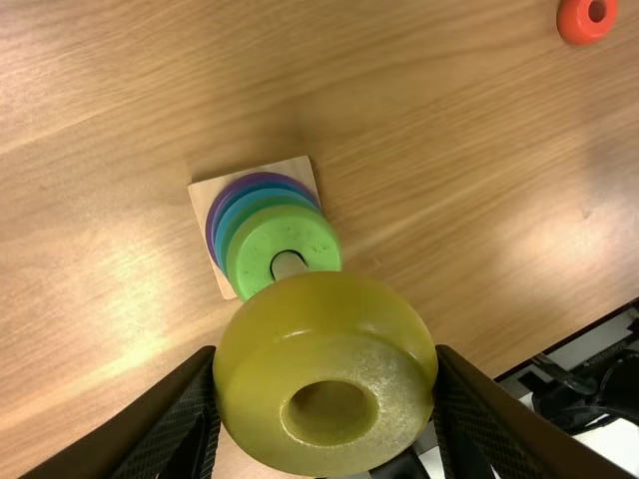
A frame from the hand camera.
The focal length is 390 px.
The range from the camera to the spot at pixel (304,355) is 0.071 m.
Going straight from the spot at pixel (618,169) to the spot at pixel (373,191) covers 0.246 m.
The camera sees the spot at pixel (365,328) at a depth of 0.071 m.
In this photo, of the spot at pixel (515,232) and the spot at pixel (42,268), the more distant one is the spot at pixel (515,232).
